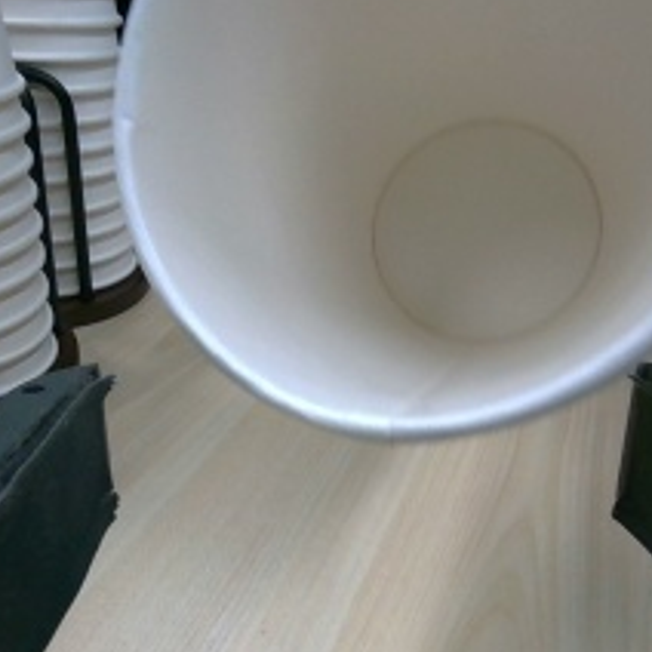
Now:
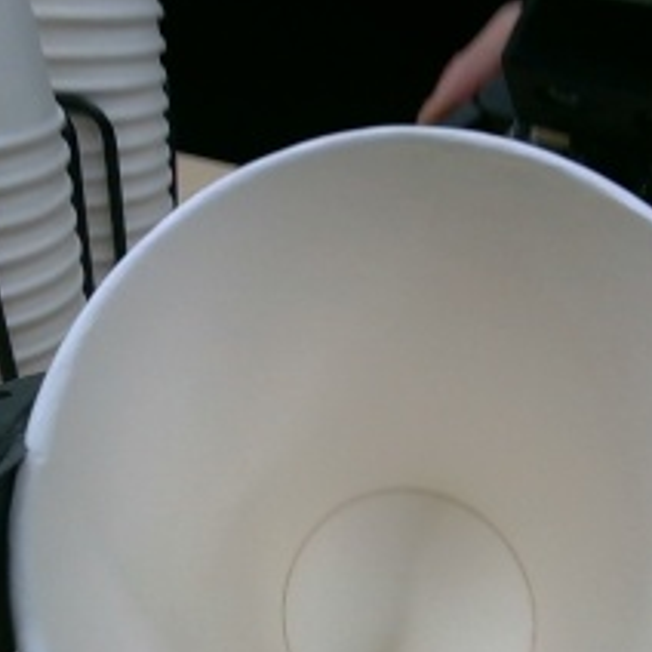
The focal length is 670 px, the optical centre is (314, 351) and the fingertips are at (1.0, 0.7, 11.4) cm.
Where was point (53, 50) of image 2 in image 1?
[12, 19]
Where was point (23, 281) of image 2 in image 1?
out of view
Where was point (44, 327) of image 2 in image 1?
[6, 303]
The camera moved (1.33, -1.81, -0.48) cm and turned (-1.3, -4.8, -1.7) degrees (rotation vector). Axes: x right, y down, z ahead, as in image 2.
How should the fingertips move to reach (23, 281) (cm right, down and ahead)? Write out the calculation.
Match in image 1: out of view, so can't triangulate
Estimated depth ~ 25.8 cm
Right of the camera = (x - centre x) * depth / focal length = (23 - 314) * 25.8 / 670 = -11.2 cm
Down from the camera = (y - centre y) * depth / focal length = (281 - 351) * 25.8 / 670 = -2.7 cm
Offset = (right, down, depth) - fingertips = (-11.2, -2.7, 25.8) - (1.0, 0.7, 11.4) = (-12.2, -3.4, 14.4) cm
If I closed now, would that point be between the fingertips? no
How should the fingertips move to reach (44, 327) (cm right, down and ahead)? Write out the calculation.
Match in image 1: (6, 303)
Lens distortion: small
With the camera's turn undone = (6, 303) rotated by (1.3, 4.8, 1.7) degrees = (73, 282)
Shift in y = 282 - 327 = -45 px
Pixels from centre = 282 - 351 = -69 px
Depth = (focal length * move down - pixels from centre * move ahead) / shift = (670 * (-1.81) - (-69) * (-0.48)) / (-45) = (-1212.7 - 33.12) / (-45) = -1245.82 / (-45) = 27.7 cm
Right of the camera = (x - centre x) * depth / focal length = (44 - 314) * 27.7 / 670 = -11.2 cm
Down from the camera = (y - centre y) * depth / focal length = (327 - 351) * 27.7 / 670 = -1.0 cm
Offset = (right, down, depth) - fingertips = (-11.2, -1.0, 27.7) - (1.0, 0.7, 11.4) = (-12.2, -1.7, 16.3) cm
If I closed now, would that point be between the fingertips? no
